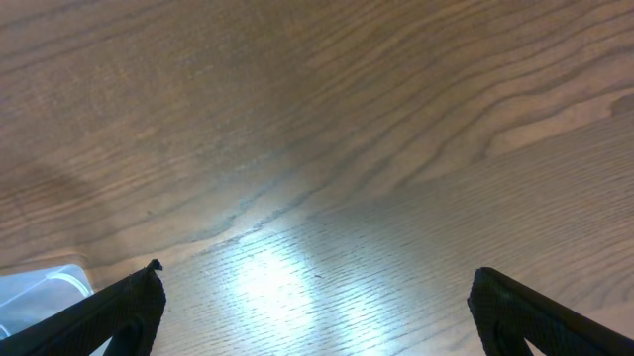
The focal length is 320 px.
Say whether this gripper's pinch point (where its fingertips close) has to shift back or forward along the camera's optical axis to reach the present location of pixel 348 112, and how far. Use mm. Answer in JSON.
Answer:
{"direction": "forward", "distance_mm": 162}

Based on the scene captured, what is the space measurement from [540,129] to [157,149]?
31.5cm

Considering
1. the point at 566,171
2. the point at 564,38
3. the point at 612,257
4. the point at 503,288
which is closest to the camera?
the point at 503,288

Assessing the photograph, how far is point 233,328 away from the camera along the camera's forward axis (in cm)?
30.9

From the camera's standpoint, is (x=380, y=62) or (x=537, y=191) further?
(x=537, y=191)

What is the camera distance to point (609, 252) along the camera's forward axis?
0.287 m

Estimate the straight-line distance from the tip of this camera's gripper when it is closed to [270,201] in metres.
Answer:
0.186

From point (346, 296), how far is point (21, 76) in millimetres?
327

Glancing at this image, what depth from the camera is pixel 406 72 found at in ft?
0.819

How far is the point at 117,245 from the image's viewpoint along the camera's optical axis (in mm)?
288

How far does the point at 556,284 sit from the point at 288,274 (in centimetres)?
24.8

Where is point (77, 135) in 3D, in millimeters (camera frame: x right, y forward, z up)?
(-196, 264, 34)

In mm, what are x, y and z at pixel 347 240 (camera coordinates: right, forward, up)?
(29, 285, -57)

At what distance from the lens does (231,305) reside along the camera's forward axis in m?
0.302

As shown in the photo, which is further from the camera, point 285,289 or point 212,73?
point 285,289

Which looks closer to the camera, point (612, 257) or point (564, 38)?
point (564, 38)

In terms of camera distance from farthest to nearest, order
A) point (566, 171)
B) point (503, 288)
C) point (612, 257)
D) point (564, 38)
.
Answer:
point (612, 257), point (566, 171), point (564, 38), point (503, 288)

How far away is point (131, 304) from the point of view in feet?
0.268

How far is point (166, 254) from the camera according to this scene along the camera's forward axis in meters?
0.290

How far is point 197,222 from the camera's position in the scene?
0.925ft

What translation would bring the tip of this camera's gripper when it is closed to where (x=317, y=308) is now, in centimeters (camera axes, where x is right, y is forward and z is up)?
(0.3, 20.8, -8.9)

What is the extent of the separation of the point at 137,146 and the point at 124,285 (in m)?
0.216

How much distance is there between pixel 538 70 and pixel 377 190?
15.5 centimetres

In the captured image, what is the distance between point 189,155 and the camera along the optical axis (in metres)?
0.267

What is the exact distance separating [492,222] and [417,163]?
0.088 meters

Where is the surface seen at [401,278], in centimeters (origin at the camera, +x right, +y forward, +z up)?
(8.0, 29.4, -9.3)

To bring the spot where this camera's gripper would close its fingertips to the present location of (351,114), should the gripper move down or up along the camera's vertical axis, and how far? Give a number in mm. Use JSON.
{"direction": "up", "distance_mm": 85}
